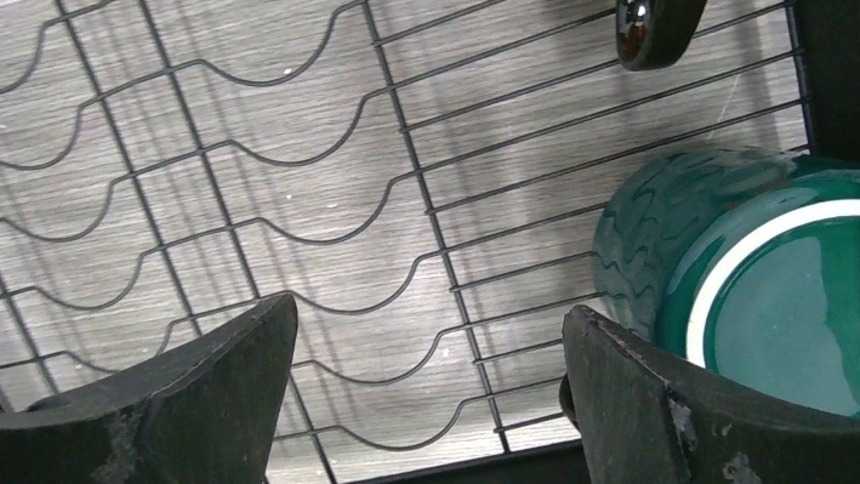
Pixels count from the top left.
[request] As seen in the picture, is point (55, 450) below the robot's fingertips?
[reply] yes
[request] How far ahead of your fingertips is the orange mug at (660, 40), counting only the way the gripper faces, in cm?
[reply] roughly 6.1 cm
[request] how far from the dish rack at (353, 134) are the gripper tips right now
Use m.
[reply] roughly 0.102 m
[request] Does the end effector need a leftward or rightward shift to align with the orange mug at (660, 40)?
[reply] right
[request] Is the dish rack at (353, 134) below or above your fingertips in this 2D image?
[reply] above
